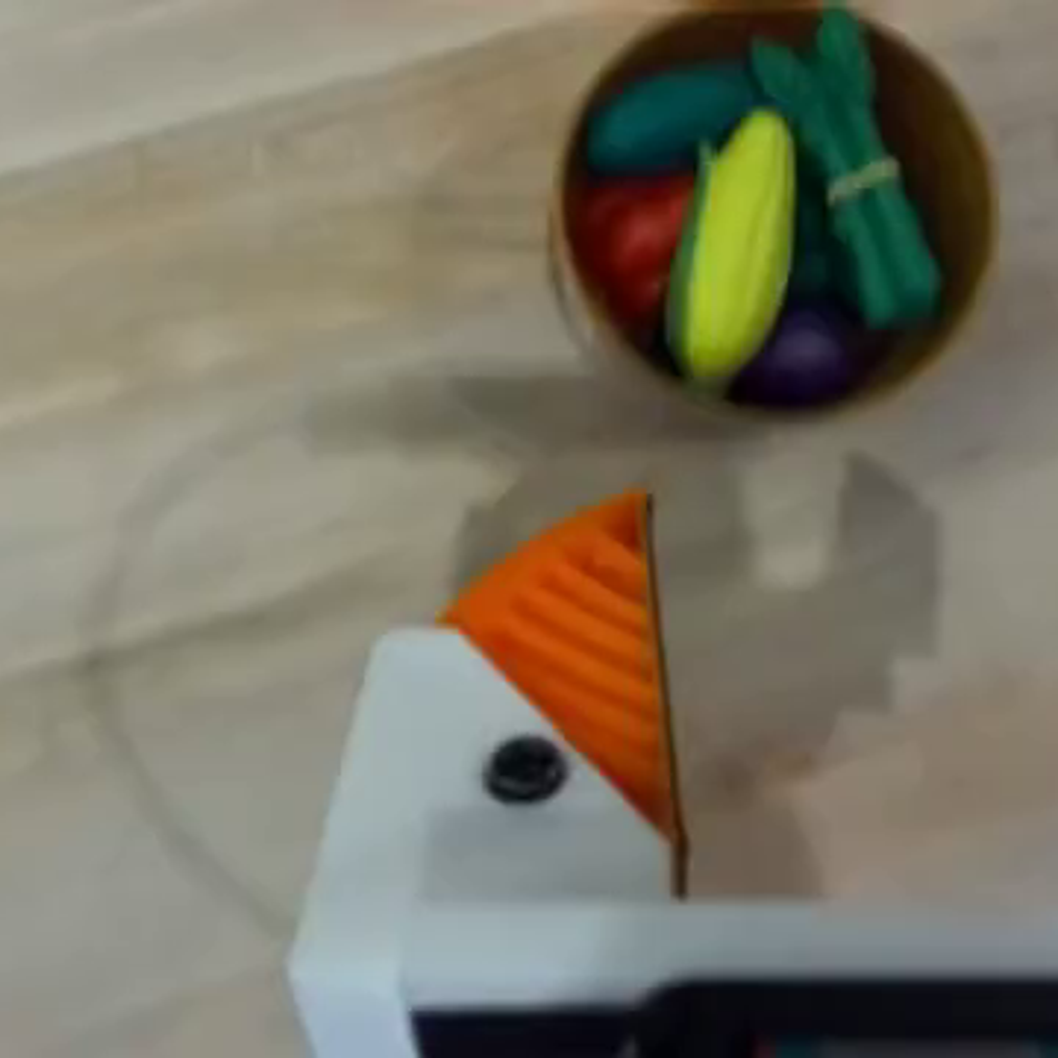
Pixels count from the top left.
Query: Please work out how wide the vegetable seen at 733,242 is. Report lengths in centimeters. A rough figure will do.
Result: 4 centimeters
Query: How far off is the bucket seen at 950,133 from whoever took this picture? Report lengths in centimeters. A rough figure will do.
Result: 38 centimeters
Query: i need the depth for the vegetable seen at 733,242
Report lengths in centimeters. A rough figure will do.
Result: 35 centimeters
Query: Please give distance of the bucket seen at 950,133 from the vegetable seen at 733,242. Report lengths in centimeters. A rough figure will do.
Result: 9 centimeters
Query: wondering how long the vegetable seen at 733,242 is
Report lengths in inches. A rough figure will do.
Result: 4 inches
